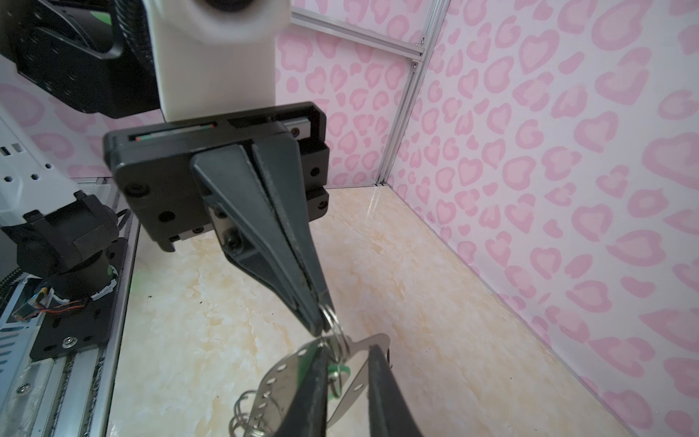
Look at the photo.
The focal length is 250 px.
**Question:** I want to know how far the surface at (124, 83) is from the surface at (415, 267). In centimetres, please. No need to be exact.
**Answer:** 57 cm

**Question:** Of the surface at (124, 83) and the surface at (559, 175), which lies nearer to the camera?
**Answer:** the surface at (124, 83)

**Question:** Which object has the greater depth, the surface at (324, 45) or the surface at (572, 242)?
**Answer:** the surface at (324, 45)

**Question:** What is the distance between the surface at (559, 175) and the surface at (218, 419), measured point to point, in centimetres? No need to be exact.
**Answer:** 70 cm

